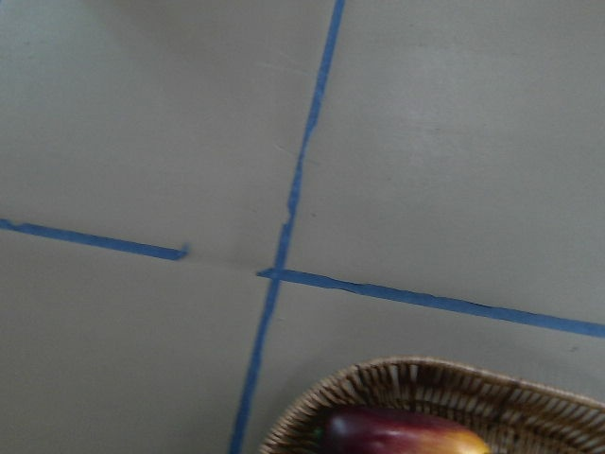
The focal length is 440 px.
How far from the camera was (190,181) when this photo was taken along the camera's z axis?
417mm

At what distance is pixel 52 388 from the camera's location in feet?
1.24

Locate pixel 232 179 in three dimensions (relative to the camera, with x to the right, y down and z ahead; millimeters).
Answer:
(-68, -44, 412)

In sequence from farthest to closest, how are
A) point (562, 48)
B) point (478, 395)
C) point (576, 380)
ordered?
1. point (562, 48)
2. point (576, 380)
3. point (478, 395)

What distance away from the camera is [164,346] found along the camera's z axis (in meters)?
0.38

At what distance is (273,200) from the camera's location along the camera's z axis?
40.2 centimetres

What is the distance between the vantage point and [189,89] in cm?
44.5

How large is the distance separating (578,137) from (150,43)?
42.9 centimetres

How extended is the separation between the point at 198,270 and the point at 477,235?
24.6cm

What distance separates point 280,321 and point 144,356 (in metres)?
0.12

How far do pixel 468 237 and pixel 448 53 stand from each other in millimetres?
183

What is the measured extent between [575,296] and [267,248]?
256 mm

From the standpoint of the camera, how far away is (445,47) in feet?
1.39

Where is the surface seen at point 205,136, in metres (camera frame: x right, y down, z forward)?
(-0.096, -0.087, 0.428)

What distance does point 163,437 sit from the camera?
35.8cm

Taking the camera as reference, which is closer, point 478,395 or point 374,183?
point 478,395

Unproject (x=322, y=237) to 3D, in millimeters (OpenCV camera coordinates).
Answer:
(17, 11, 387)

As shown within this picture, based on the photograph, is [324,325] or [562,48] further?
[562,48]

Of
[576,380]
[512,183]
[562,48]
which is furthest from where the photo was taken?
[562,48]

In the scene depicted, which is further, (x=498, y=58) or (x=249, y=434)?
(x=498, y=58)

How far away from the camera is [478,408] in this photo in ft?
1.04

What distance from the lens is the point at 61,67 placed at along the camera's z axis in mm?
471

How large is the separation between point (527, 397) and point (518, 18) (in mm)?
347
